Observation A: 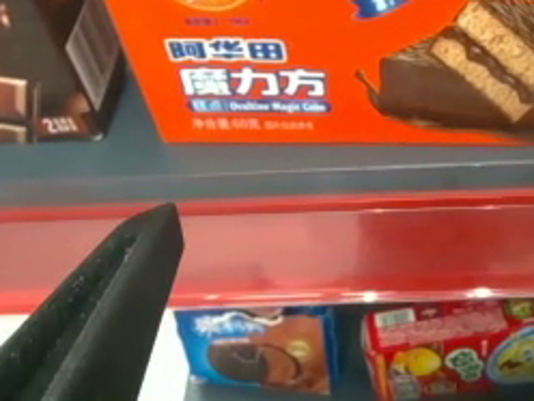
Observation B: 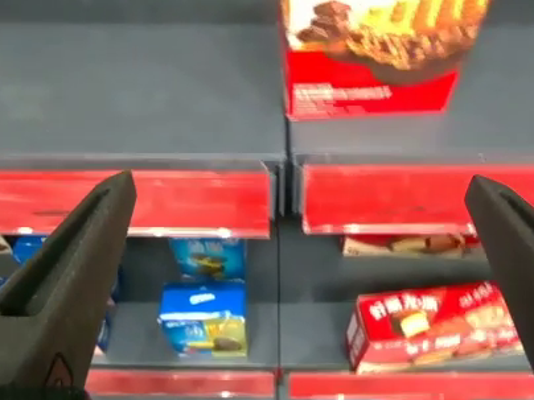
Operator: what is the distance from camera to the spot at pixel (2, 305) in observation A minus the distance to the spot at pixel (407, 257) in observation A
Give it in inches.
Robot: Roughly 1.5 in
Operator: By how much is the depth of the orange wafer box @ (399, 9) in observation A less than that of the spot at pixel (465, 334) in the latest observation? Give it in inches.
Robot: 11.4 in
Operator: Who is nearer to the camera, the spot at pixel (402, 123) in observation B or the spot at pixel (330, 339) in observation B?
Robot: The spot at pixel (402, 123) in observation B
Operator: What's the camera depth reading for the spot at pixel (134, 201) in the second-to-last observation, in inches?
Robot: Roughly 9.6 in
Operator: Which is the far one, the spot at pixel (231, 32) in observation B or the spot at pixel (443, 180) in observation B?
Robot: The spot at pixel (231, 32) in observation B
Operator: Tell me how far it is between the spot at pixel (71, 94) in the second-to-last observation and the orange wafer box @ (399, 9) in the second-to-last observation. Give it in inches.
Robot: Roughly 4.4 in
